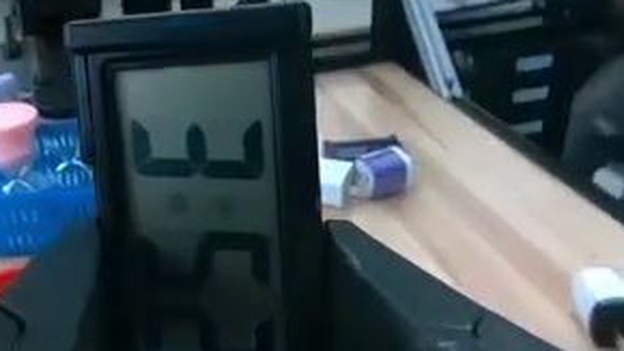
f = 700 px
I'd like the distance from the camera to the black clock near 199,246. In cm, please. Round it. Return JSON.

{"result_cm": 10}

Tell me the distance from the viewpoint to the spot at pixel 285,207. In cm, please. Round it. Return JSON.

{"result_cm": 10}

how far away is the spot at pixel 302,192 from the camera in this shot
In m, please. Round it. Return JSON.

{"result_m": 0.10}

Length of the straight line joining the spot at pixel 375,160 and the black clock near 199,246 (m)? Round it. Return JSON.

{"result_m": 0.46}

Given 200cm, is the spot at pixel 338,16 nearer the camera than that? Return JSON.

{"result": true}

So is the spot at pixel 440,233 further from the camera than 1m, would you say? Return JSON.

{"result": false}

